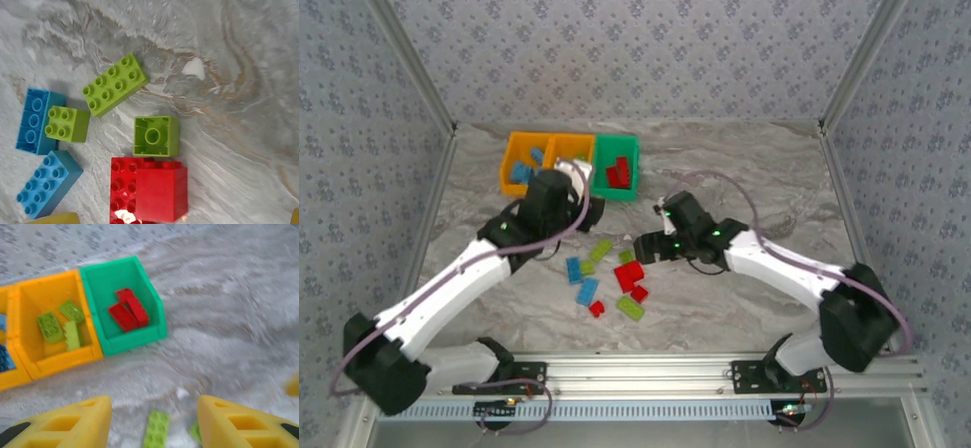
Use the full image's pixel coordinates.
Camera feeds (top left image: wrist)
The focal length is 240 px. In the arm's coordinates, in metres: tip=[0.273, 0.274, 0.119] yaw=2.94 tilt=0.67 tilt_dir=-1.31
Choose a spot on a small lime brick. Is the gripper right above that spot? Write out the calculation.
Small lime brick: at (155, 136)
Spot straight below the gripper: (229, 193)
Gap right in the image ≈ -0.056 m
Gap up in the image ≈ 0.049 m
Image right, in the arm's axes = (cos(yaw), sin(yaw)) = (cos(2.94), sin(2.94)) = (-0.980, 0.200)
Image up, in the arm's axes = (-sin(yaw), cos(yaw)) = (-0.200, -0.980)
Move = gap right × image right + gap up × image up = -0.056 × (-0.980, 0.200) + 0.049 × (-0.200, -0.980) = (0.045, -0.059) m
Target = tip + move = (0.273, 0.274) + (0.045, -0.059) = (0.318, 0.215) m
Length of the move = √(0.045² + (-0.059)²) = 0.074 m
Lined up (within 0.02 m)? 0.074 ≥ 0.02, so no
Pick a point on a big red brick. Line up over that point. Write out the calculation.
Big red brick: at (160, 195)
Spot straight below the gripper: (229, 193)
Gap right in the image ≈ -0.044 m
Gap up in the image ≈ 0.002 m
Image right, in the arm's axes = (cos(yaw), sin(yaw)) = (cos(2.94), sin(2.94)) = (-0.980, 0.200)
Image up, in the arm's axes = (-sin(yaw), cos(yaw)) = (-0.200, -0.980)
Move = gap right × image right + gap up × image up = -0.044 × (-0.980, 0.200) + 0.002 × (-0.200, -0.980) = (0.043, -0.011) m
Target = tip + move = (0.273, 0.274) + (0.043, -0.011) = (0.316, 0.263) m
Length of the move = √(0.043² + (-0.011)²) = 0.044 m
Lined up already (within 0.02 m)? 0.044 ≥ 0.02, so no
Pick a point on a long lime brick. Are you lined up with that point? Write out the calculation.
Long lime brick: at (114, 83)
Spot straight below the gripper: (229, 193)
Gap right in the image ≈ -0.096 m
Gap up in the image ≈ 0.099 m
Image right, in the arm's axes = (cos(yaw), sin(yaw)) = (cos(2.94), sin(2.94)) = (-0.980, 0.200)
Image up, in the arm's axes = (-sin(yaw), cos(yaw)) = (-0.200, -0.980)
Move = gap right × image right + gap up × image up = -0.096 × (-0.980, 0.200) + 0.099 × (-0.200, -0.980) = (0.074, -0.116) m
Target = tip + move = (0.273, 0.274) + (0.074, -0.116) = (0.347, 0.158) m
Length of the move = √(0.074² + (-0.116)²) = 0.138 m
Lined up (within 0.02 m)? 0.138 ≥ 0.02, so no
